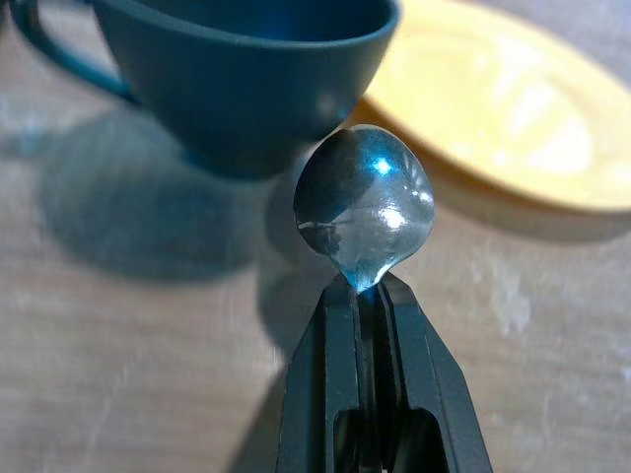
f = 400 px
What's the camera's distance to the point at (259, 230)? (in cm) 14 cm
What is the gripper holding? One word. Spoon
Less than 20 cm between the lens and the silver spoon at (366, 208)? yes
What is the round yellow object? It is a plate.
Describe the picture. A dark gripper holds a shiny metal spoon above a wooden-looking surface, with a dark teal cup and a yellow plate behind it.
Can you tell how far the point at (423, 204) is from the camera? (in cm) 11 cm
